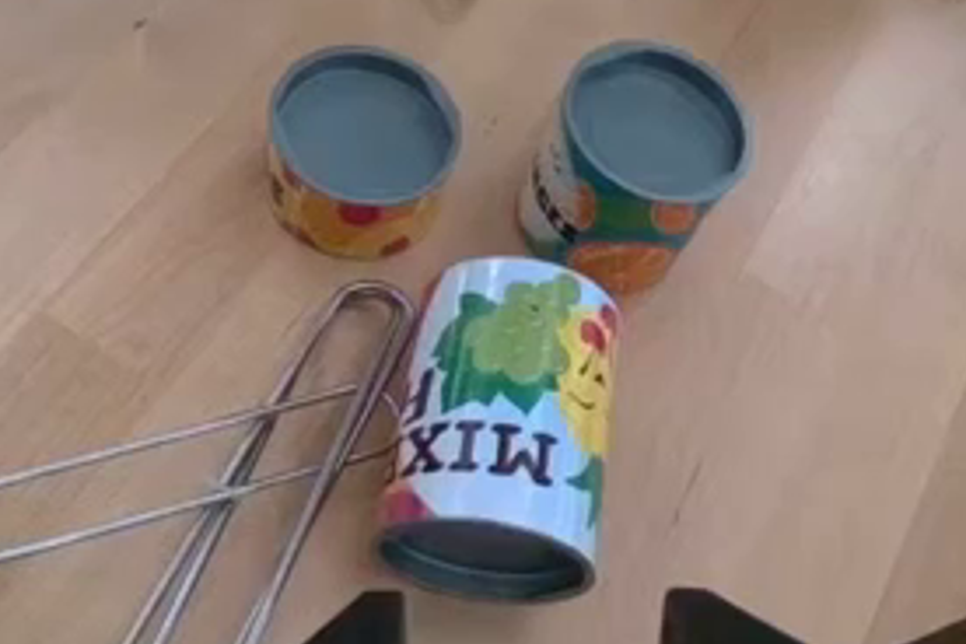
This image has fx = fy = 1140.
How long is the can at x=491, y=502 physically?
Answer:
Approx. 0.101 metres
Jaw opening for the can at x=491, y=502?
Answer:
Approx. 0.059 metres
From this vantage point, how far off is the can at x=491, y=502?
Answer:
Approx. 0.297 metres
